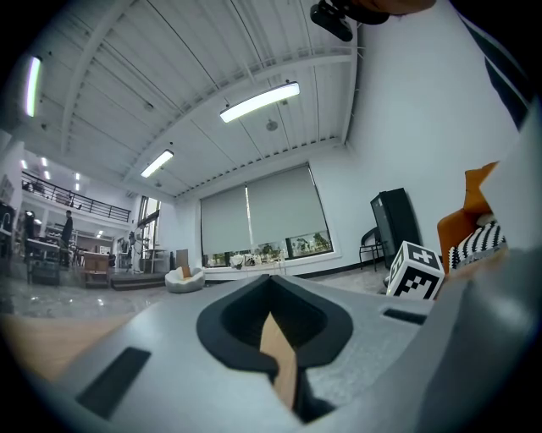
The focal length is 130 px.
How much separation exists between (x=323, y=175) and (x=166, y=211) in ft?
18.020

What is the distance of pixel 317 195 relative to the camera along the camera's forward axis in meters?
2.842

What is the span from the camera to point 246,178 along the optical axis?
11.271 ft

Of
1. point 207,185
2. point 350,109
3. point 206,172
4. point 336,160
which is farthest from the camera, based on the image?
point 207,185

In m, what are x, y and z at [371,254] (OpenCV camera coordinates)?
(2.060, 0.811, 2.111)

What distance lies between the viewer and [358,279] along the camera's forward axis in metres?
1.573

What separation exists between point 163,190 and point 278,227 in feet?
12.800

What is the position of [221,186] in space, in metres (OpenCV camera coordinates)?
(-1.407, -0.819, 3.616)

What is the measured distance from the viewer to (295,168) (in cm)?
317.1

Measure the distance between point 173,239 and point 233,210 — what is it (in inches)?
98.03

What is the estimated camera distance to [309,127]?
2.358 metres

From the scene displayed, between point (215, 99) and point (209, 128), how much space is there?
0.686 m

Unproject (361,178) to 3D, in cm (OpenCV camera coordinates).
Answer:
(207.9, -81.5, 246.6)

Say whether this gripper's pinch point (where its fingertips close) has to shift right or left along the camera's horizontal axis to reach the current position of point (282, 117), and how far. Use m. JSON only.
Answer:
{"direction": "right", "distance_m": 0.249}

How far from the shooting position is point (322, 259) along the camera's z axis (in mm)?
2402

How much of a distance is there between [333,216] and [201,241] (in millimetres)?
3693

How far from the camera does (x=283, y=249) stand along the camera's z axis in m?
2.840

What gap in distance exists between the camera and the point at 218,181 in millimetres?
3480

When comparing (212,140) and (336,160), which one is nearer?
(212,140)

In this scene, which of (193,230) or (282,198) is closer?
(282,198)

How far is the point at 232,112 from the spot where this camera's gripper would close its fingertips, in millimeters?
2136

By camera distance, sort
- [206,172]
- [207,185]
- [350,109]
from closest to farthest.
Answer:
[350,109] < [206,172] < [207,185]

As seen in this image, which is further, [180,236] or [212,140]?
[180,236]

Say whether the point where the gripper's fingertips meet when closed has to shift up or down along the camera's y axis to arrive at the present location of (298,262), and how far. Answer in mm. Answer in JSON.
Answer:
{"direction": "down", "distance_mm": 952}

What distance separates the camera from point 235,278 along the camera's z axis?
2745mm

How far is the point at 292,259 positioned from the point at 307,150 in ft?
8.529

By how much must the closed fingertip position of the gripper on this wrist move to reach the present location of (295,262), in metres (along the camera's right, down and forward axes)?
(0.533, 0.956, 2.411)
